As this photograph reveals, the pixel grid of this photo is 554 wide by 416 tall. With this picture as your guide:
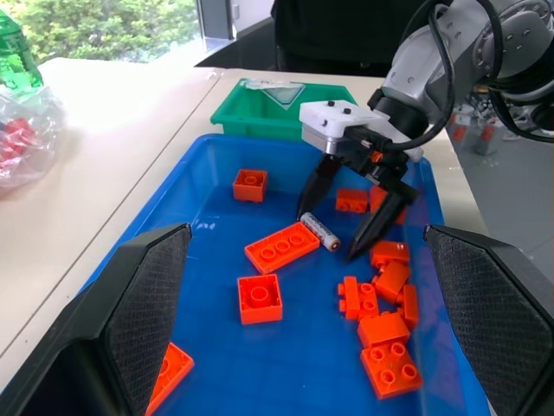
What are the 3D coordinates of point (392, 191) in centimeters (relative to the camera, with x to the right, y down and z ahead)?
(9.3, -1.6, 27.5)

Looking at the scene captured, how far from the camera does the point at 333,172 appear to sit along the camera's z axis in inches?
12.76

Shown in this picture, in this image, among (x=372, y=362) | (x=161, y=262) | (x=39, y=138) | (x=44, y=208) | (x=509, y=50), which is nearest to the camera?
(x=161, y=262)

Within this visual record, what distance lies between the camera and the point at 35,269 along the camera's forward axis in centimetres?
30.7

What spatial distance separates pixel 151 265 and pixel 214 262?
0.231m

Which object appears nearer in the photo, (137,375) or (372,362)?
(137,375)

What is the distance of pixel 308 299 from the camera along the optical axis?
27.2 cm

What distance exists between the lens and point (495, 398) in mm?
70

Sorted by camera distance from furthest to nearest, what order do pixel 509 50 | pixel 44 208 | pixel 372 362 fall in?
pixel 44 208, pixel 509 50, pixel 372 362

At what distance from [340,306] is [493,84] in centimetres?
22.1

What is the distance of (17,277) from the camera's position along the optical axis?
301 mm

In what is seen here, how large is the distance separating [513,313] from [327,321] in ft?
0.663

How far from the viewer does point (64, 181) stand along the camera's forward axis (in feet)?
1.334

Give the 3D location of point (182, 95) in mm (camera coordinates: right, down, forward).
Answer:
(-164, -202, 594)

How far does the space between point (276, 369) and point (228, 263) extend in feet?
0.330

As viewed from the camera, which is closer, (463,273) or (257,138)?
(463,273)

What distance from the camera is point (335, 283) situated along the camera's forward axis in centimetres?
28.2

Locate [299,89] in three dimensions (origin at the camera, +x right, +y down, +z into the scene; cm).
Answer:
(3.1, -15.7, 44.0)

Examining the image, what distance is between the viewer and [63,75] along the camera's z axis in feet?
2.139

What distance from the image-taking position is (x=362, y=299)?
0.262m

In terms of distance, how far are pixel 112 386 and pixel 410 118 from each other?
266mm

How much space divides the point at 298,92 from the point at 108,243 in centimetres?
28.8
